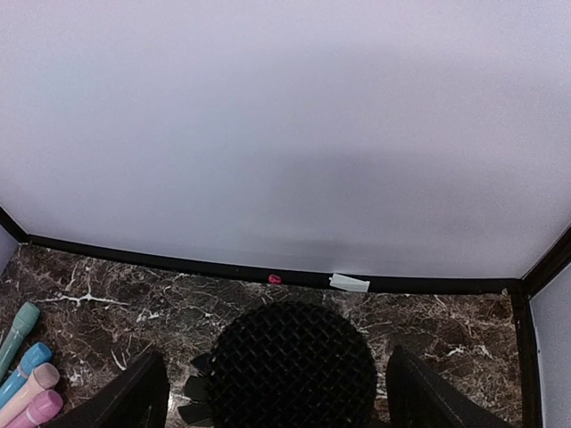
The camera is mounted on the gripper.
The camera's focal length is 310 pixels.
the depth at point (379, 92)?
23.9 cm.
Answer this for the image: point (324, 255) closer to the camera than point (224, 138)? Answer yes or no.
No
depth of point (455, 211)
Its depth is about 32.8 cm.
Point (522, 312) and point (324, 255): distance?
36.2 cm or so.
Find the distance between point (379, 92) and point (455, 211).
approx 18.6 cm
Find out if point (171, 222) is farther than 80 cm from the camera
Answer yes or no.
No
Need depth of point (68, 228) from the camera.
It's 55.1 cm away.
